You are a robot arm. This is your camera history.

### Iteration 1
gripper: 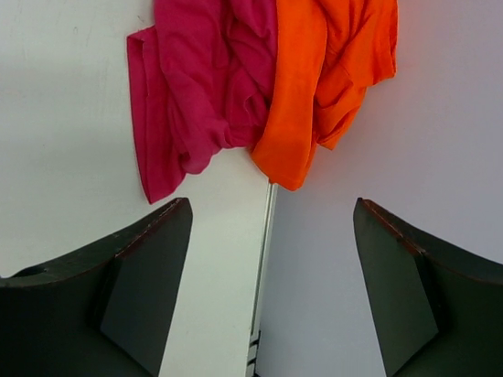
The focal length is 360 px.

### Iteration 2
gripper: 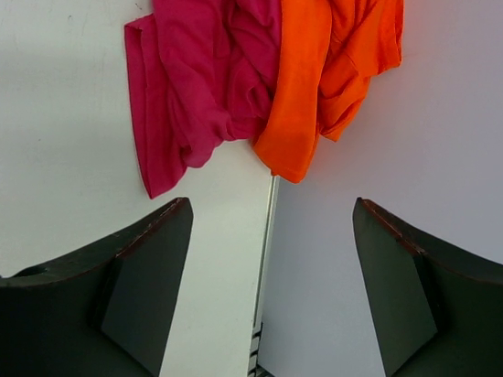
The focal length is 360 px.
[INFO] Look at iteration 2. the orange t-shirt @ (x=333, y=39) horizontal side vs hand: right
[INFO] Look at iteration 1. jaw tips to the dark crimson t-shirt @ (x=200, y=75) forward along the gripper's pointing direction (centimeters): 18
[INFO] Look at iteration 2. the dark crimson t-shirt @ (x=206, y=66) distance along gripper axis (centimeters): 18
